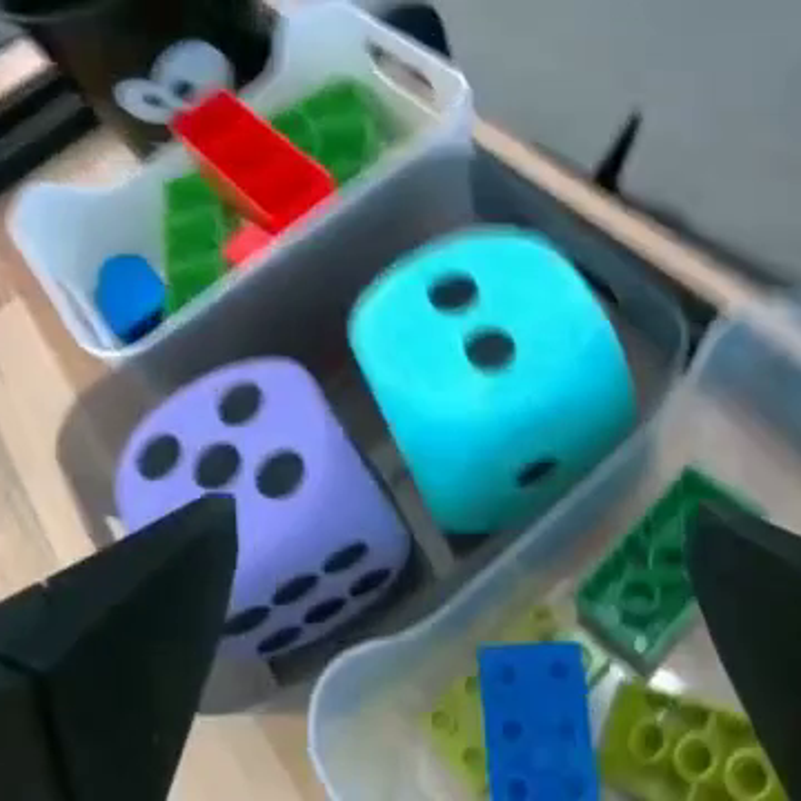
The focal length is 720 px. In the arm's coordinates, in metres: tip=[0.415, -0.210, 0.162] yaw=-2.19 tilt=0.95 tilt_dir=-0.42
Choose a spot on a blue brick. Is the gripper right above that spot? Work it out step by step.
Blue brick: pixel (530, 701)
Where the gripper would land: (550, 692)
Offset right in the picture ≈ -0.005 m
Offset up in the picture ≈ -0.003 m
Picture right, in the arm's axes = (cos(yaw), sin(yaw)) = (cos(-2.19), sin(-2.19)) = (-0.580, -0.814)
Picture up, in the arm's axes = (-sin(yaw), cos(yaw)) = (0.814, -0.580)
Move = offset right × picture right + offset up × picture up = -0.005 × (-0.580, -0.814) + (-0.003) × (0.814, -0.580) = (0.000, 0.006) m
Target = tip + move = (0.415, -0.210) + (0.000, 0.006) = (0.415, -0.204) m
Length of the move = √(0.000² + 0.006²) = 0.006 m
Lined up (within 0.02 m)? 0.006 < 0.02, so yes
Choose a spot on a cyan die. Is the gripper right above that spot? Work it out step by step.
Cyan die: pixel (497, 381)
Where the gripper would land: (550, 692)
Offset right in the picture ≈ -0.003 m
Offset up in the picture ≈ 0.081 m
Picture right, in the arm's axes = (cos(yaw), sin(yaw)) = (cos(-2.19), sin(-2.19)) = (-0.580, -0.814)
Picture up, in the arm's axes = (-sin(yaw), cos(yaw)) = (0.814, -0.580)
Move = offset right × picture right + offset up × picture up = -0.003 × (-0.580, -0.814) + 0.081 × (0.814, -0.580) = (0.068, -0.045) m
Target = tip + move = (0.415, -0.210) + (0.068, -0.045) = (0.483, -0.255) m
Length of the move = √(0.068² + (-0.045)²) = 0.082 m
Lined up (within 0.02 m)? 0.082 ≥ 0.02, so no
